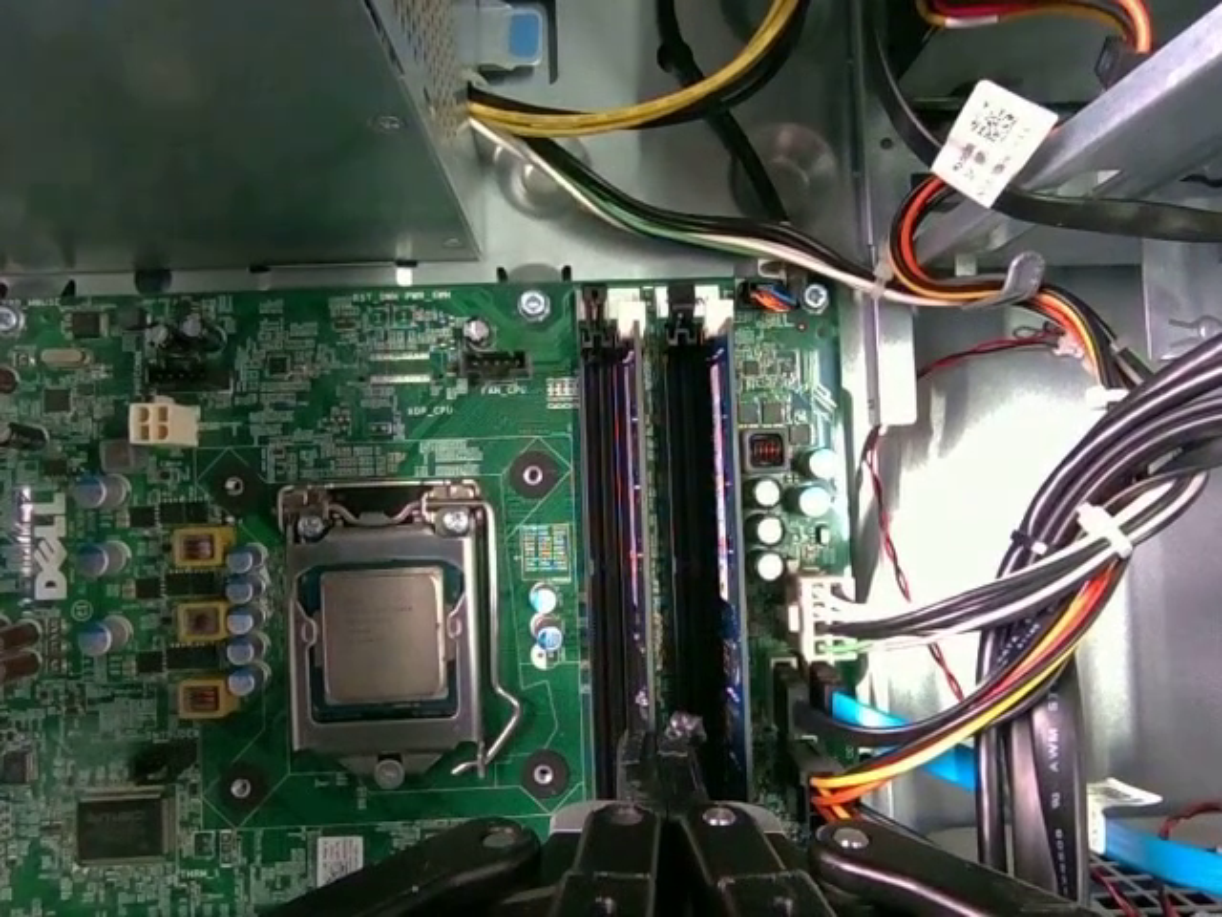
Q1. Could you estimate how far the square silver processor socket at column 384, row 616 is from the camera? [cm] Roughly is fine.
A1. 18 cm

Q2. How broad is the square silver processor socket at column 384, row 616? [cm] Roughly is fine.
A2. 3 cm

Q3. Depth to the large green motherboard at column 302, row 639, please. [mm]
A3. 183 mm

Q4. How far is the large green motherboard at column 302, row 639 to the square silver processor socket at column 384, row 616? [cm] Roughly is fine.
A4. 2 cm

